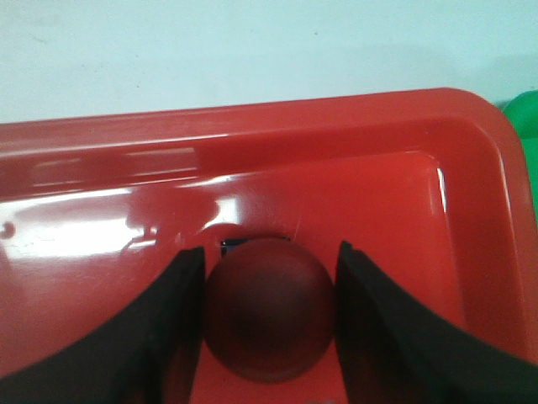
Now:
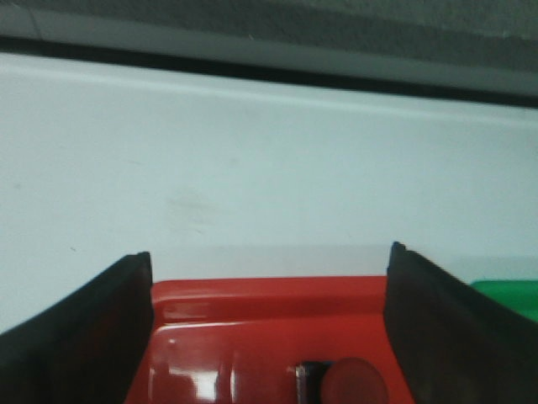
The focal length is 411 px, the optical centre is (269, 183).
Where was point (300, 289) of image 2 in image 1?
[214, 128]
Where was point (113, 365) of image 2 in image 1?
on the gripper
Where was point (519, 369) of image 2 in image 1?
on the gripper
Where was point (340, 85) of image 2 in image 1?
out of view
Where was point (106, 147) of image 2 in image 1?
out of view
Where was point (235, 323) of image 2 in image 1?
[119, 190]
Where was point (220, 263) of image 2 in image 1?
[84, 94]
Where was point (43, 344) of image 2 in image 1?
on the gripper
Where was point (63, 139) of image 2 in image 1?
out of view
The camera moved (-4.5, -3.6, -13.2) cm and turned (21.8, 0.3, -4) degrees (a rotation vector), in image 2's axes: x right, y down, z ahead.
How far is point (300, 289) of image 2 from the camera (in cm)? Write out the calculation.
Same point in image 1: (214, 128)
Lens distortion: small
With the camera's turn undone = (214, 128) rotated by (-21.8, -0.3, 4) degrees = (209, 283)
Parallax in x = 209 - 300 = -91 px
Pixels from centre = 209 - 269 = -60 px
Depth = (focal length × move right - pixels from centre × move ahead) / parallax = (411 × (-4.5) - (-60) × (-13.2)) / (-91) = (-1849.5 - 792) / (-91) = -2641.5 / (-91) = 29.0 cm
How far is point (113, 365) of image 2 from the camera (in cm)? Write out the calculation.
Same point in image 1: it moves with the camera, so can't triangulate
Depth ≈ 8.8 cm
